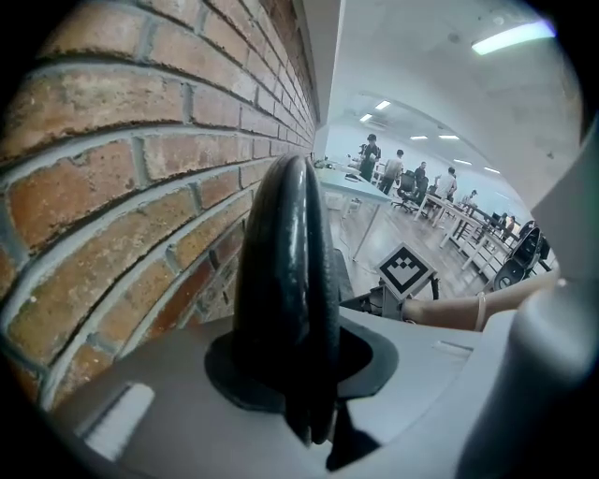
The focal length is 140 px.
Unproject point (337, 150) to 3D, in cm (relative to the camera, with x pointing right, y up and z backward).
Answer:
(136.7, 307.7, -437.2)

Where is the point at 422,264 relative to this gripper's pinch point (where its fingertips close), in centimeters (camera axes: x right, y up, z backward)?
(15.9, 1.8, -4.2)

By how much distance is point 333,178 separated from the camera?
135.8cm

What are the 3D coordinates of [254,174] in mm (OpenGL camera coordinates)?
(-109, 157, -323)

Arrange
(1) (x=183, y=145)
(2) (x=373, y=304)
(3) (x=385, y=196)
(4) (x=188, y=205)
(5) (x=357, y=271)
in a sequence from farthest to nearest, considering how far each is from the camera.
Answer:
1. (5) (x=357, y=271)
2. (3) (x=385, y=196)
3. (2) (x=373, y=304)
4. (4) (x=188, y=205)
5. (1) (x=183, y=145)

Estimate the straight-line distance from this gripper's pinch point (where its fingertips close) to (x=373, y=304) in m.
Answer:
0.132

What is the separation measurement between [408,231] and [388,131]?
365.4 cm

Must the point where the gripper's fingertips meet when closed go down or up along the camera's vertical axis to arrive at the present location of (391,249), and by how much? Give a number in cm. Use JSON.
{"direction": "down", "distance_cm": 11.6}

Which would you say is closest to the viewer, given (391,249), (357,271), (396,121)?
(357,271)

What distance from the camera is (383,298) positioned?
0.168m

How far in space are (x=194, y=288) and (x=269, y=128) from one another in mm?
417

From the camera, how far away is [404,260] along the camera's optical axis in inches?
6.62

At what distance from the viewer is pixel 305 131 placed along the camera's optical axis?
0.945m

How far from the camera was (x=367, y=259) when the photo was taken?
1.596 m

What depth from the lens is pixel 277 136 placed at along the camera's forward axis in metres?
0.408

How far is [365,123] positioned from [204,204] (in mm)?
5684

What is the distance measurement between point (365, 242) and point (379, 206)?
41.8 cm

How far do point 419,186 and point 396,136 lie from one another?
2.134 metres

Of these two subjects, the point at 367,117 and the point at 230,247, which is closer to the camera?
the point at 230,247

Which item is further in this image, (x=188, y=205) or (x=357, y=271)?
(x=357, y=271)

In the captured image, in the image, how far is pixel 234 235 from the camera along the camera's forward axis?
11.67 inches

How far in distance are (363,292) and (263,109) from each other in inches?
55.68

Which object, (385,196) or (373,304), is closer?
(373,304)

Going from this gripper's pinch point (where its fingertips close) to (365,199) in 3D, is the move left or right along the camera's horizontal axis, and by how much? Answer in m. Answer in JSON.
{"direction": "right", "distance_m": 0.574}

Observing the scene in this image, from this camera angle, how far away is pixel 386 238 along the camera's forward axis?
6.929 feet

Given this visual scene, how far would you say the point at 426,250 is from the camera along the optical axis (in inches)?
79.41

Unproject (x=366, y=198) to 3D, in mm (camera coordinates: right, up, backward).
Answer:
(587, 338, -1123)
